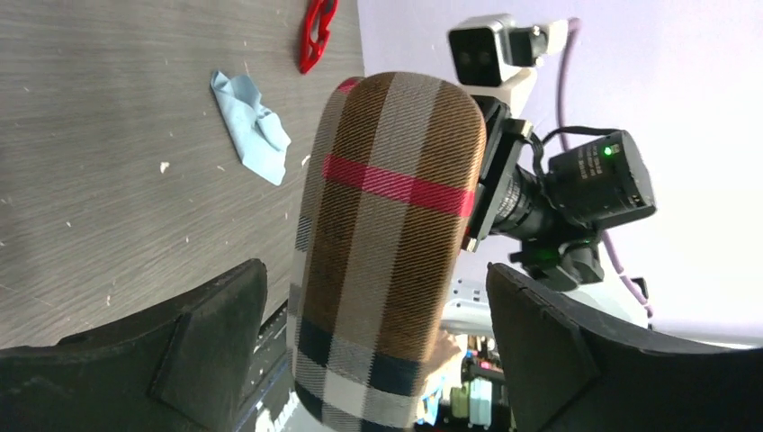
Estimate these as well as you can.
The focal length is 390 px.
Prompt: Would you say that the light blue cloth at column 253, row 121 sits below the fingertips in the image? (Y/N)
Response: N.

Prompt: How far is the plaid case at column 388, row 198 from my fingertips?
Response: 34 mm, roughly.

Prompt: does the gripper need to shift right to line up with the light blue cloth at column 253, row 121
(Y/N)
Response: N.

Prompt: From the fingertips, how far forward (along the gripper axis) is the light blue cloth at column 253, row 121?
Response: Around 244 mm to go.

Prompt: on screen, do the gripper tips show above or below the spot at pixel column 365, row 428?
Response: In the photo, the gripper tips are above the spot at pixel column 365, row 428.

